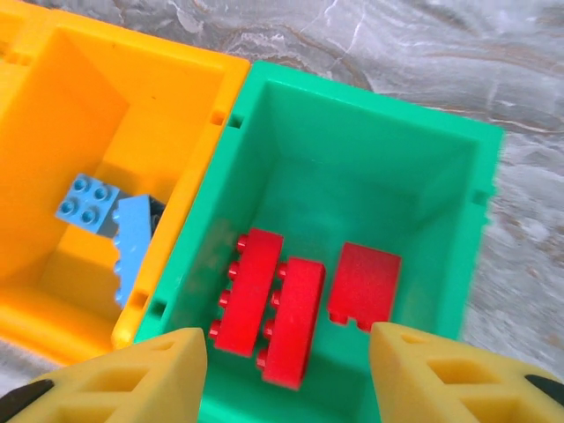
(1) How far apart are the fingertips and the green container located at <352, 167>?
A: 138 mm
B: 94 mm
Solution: A: 138 mm
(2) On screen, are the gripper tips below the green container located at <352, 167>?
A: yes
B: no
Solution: A: yes
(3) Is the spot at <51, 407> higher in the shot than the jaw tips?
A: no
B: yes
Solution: A: no
